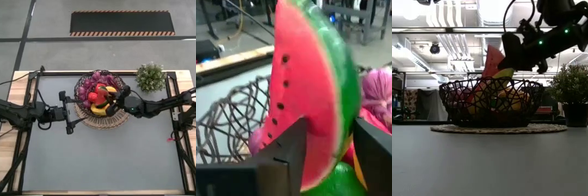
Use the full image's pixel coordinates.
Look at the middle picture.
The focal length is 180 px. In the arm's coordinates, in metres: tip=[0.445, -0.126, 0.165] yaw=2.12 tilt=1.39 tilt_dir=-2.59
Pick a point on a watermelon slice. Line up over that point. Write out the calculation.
Watermelon slice: pixel (307, 103)
Spot straight below the gripper: (333, 127)
Gap right in the image ≈ -0.015 m
Gap up in the image ≈ -0.004 m
Image right, in the arm's axes = (cos(yaw), sin(yaw)) = (cos(2.12), sin(2.12)) = (-0.522, 0.853)
Image up, in the arm's axes = (-sin(yaw), cos(yaw)) = (-0.853, -0.522)
Move = gap right × image right + gap up × image up = -0.015 × (-0.522, 0.853) + (-0.004) × (-0.853, -0.522) = (0.011, -0.011) m
Target = tip + move = (0.445, -0.126) + (0.011, -0.011) = (0.456, -0.137) m
Length of the move = √(0.011² + (-0.011)²) = 0.016 m
Lined up before the move (within 0.02 m)? 0.016 < 0.02, so yes
